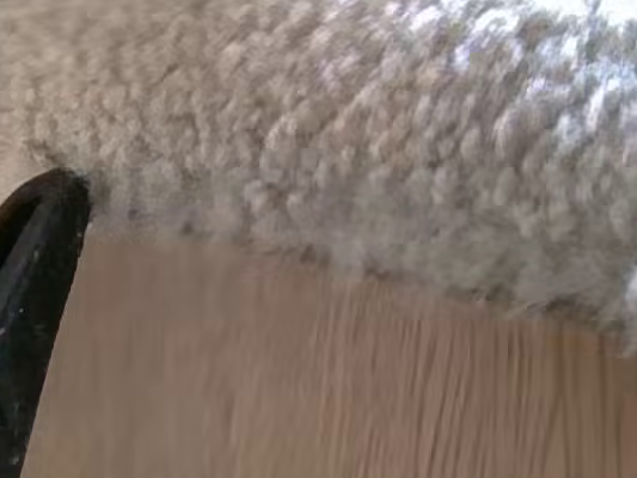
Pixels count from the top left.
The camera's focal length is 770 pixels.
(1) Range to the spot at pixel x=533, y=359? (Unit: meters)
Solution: 0.245 meters
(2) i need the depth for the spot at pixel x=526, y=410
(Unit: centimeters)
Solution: 24.6 centimeters
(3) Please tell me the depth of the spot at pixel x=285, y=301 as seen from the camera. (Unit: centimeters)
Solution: 28.5 centimeters
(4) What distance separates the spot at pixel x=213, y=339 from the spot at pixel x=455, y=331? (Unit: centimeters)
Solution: 9.7 centimeters
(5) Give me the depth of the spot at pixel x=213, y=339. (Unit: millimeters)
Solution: 300 millimeters
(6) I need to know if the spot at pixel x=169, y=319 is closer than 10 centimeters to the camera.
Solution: no
